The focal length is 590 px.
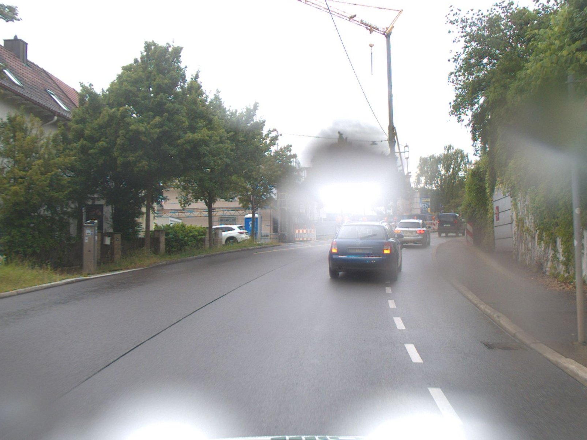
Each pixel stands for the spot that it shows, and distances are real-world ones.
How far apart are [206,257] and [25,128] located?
841 centimetres

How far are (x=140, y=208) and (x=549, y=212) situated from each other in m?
18.1

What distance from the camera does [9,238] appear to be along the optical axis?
1946 centimetres

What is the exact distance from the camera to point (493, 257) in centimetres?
2082

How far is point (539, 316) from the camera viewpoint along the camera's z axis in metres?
9.15

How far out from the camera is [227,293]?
12.4 meters

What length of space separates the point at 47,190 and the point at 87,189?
2.71 m

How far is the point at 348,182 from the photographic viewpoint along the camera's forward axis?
4984 cm

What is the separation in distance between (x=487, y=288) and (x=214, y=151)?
12037 mm

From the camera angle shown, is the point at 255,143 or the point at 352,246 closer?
the point at 352,246

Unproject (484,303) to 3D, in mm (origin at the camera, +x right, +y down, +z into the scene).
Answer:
(3459, 1438, 10760)

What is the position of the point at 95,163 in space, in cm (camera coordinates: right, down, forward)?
(-681, -184, 2025)

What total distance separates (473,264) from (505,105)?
4740 mm

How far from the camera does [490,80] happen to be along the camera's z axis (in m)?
18.6

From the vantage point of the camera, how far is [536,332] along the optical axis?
7.90 metres

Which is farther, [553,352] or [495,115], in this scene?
[495,115]

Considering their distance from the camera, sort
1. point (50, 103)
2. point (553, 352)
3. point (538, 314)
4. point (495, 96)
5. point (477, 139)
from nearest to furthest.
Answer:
1. point (553, 352)
2. point (538, 314)
3. point (495, 96)
4. point (477, 139)
5. point (50, 103)

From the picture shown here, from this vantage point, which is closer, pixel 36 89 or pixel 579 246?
pixel 579 246

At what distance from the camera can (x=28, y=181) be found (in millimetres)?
18801

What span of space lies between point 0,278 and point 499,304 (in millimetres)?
10302

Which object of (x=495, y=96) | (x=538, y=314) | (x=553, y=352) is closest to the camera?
(x=553, y=352)

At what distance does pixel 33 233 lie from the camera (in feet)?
67.2

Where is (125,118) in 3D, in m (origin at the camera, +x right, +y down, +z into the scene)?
(-5.57, -3.20, 19.51)
